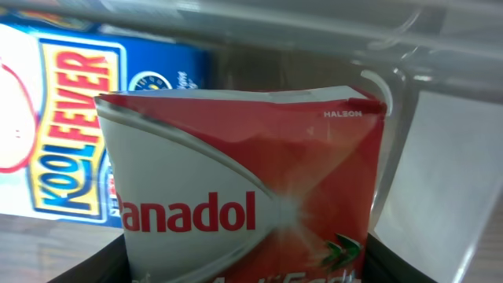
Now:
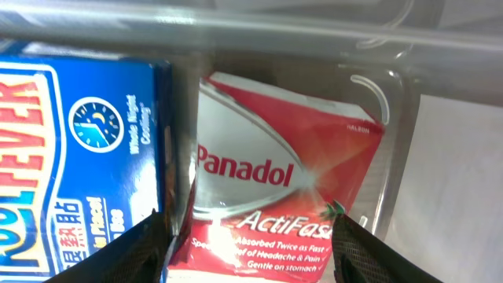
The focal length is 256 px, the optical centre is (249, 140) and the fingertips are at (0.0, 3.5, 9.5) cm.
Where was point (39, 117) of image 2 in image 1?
[106, 85]
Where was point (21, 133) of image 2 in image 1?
[91, 97]
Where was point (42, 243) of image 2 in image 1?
[96, 190]
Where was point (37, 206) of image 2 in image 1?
[96, 158]
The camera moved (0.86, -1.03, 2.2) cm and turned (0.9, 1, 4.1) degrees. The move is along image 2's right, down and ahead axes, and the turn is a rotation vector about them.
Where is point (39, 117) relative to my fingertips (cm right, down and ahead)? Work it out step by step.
Match in image 1: (106, 85)
Lens distortion: small
Corrected for the turn = (106, 85) rotated by (-0.9, -1, -4.1) degrees = (97, 99)
Parallax in x = 97 - 39 = 58 px
Pixels from centre = 97 - 249 = -152 px
Depth = (focal length * move right - pixels from centre * move ahead) / parallax = (256 * 0.86 - (-152) * 2.2) / 58 = (220.16 - (-334.4)) / 58 = 554.56 / 58 = 9.6 cm
Right of the camera = (x - centre x) * depth / focal length = (39 - 249) * 9.6 / 256 = -7.9 cm
Down from the camera = (y - centre y) * depth / focal length = (117 - 140) * 9.6 / 256 = -0.9 cm
From the fingertips = (right, down, depth) - fingertips = (-7.9, -0.9, 9.6) - (0.0, 3.5, 9.5) = (-7.9, -4.4, 0.1) cm
Between the fingers? no
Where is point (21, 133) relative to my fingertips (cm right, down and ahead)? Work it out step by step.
Match in image 1: (91, 97)
Lens distortion: small
Corrected for the turn = (91, 97) rotated by (-0.9, -1, -4.1) degrees = (83, 112)
Parallax in x = 83 - 21 = 62 px
Pixels from centre = 83 - 249 = -166 px
Depth = (focal length * move right - pixels from centre * move ahead) / parallax = (256 * 0.86 - (-166) * 2.2) / 62 = (220.16 - (-365.2)) / 62 = 585.36 / 62 = 9.4 cm
Right of the camera = (x - centre x) * depth / focal length = (21 - 249) * 9.4 / 256 = -8.4 cm
Down from the camera = (y - centre y) * depth / focal length = (133 - 140) * 9.4 / 256 = -0.3 cm
From the fingertips = (right, down, depth) - fingertips = (-8.4, -0.3, 9.4) - (0.0, 3.5, 9.5) = (-8.4, -3.8, -0.1) cm
Between the fingers? no
